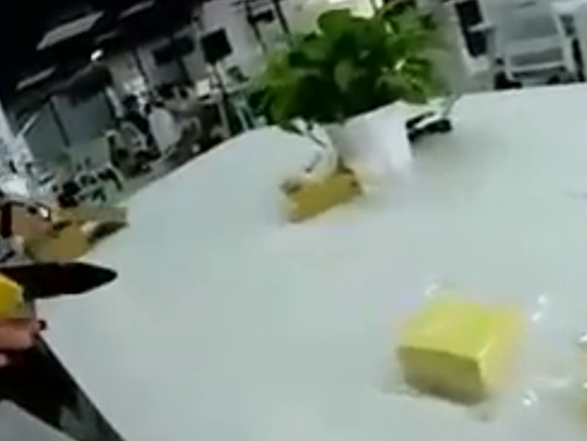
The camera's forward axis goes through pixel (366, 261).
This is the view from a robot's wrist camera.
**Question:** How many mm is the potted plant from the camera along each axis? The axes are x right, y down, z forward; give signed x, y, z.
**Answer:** (-35, -274, 780)

